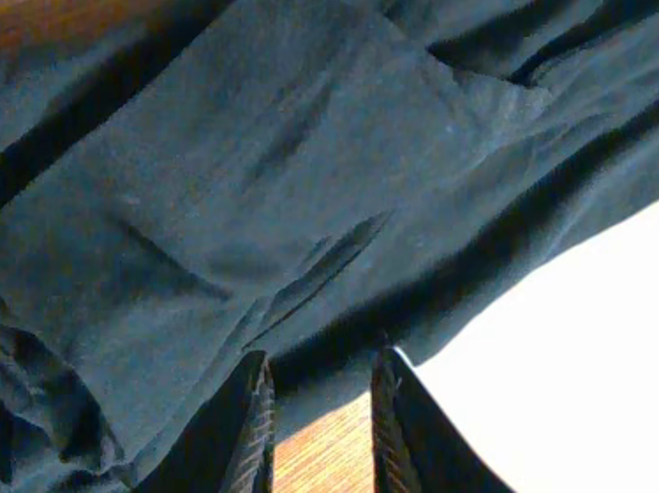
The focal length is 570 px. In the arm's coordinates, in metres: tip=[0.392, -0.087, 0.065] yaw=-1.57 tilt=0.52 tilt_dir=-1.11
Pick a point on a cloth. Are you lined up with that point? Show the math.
Cloth: at (277, 176)
Spot straight below the gripper: (203, 243)
Gap right in the picture ≈ 0.023 m
Gap up in the picture ≈ 0.016 m
Picture right, in the arm's axes = (cos(yaw), sin(yaw)) = (cos(-1.57), sin(-1.57)) = (0.001, -1.000)
Picture up, in the arm's axes = (-sin(yaw), cos(yaw)) = (1.000, 0.001)
Move = gap right * picture right + gap up * picture up = 0.023 * (0.001, -1.000) + 0.016 * (1.000, 0.001) = (0.016, -0.023) m
Target = tip + move = (0.392, -0.087) + (0.016, -0.023) = (0.408, -0.110) m
Length of the move = sqrt(0.016^2 + (-0.023)^2) = 0.028 m
Lined up (within 0.02 m)? 0.028 >= 0.02, so no
